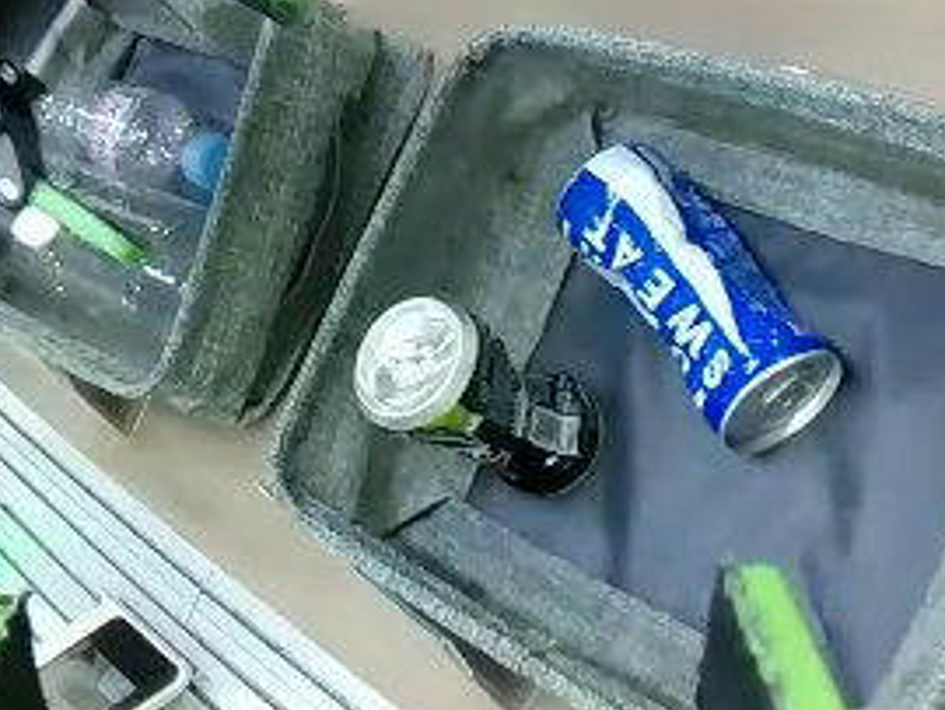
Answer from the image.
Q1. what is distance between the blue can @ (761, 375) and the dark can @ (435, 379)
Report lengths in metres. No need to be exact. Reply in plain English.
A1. Straight-line distance, the blue can @ (761, 375) to the dark can @ (435, 379): 0.12 metres.

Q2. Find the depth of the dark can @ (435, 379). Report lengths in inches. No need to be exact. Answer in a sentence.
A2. The estimated depth of the dark can @ (435, 379) from the camera is 17 inches.

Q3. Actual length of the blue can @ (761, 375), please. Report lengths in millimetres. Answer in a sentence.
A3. Lengthwise, the blue can @ (761, 375) comes in at around 132 millimetres.

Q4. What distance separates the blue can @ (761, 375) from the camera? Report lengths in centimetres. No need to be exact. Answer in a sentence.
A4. The depth of the blue can @ (761, 375) is 43 centimetres.

